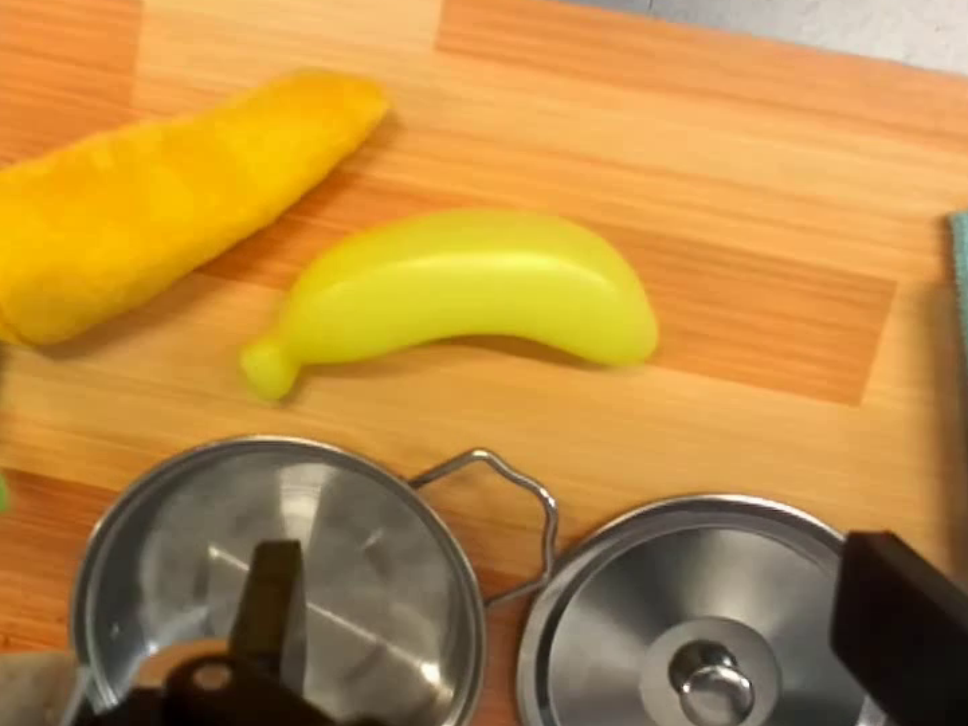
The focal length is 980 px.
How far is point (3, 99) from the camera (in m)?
0.243
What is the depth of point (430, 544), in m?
0.246
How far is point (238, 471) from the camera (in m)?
0.243
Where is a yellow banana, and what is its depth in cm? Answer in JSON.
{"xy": [462, 289], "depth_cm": 22.4}
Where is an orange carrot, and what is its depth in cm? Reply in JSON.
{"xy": [153, 208], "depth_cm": 21.8}
